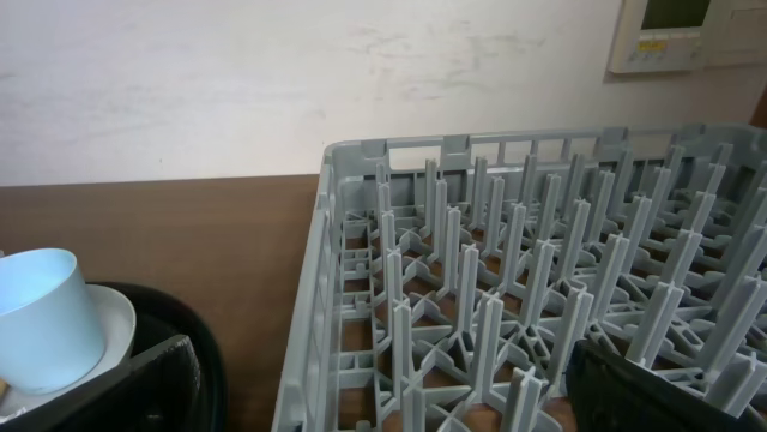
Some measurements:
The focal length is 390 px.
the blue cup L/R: left
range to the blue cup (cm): 25.4
